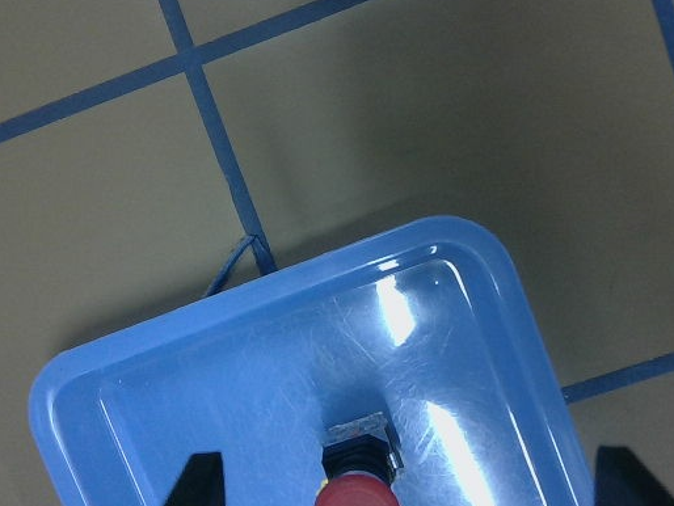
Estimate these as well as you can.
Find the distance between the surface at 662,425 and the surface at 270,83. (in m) About 0.279 m
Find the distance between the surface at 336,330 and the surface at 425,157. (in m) About 0.103 m
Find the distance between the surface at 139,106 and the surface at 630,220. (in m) About 0.266 m
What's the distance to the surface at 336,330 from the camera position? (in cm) About 32.6 cm
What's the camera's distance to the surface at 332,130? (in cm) About 32.0 cm
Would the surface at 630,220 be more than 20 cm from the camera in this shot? Yes
